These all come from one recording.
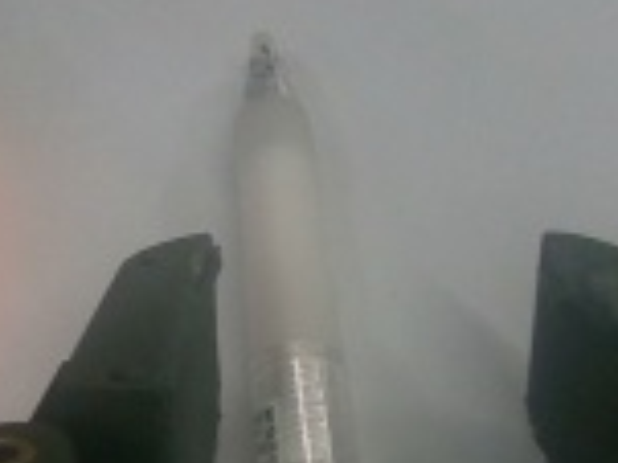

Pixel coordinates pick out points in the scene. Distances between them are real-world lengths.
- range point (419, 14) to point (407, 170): 31 millimetres
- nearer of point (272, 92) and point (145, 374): Point (145, 374)
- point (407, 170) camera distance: 130 millimetres
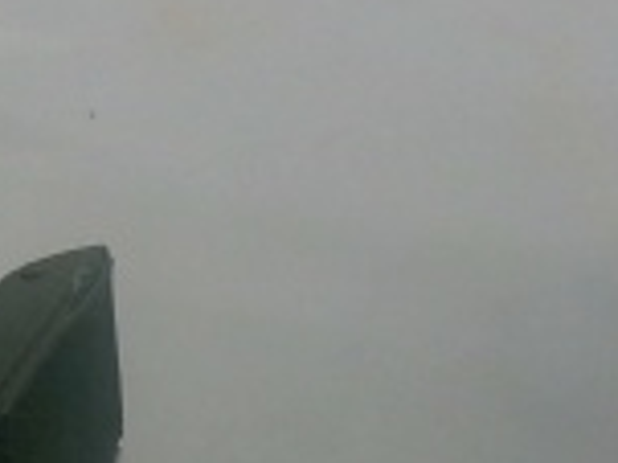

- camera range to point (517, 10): 253 millimetres
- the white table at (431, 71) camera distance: 237 millimetres
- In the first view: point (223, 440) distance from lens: 109 millimetres
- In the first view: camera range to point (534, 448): 107 millimetres
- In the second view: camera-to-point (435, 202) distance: 207 millimetres
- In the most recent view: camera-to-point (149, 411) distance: 173 millimetres
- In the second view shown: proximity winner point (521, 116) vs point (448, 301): Point (448, 301)
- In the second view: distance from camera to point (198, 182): 213 millimetres
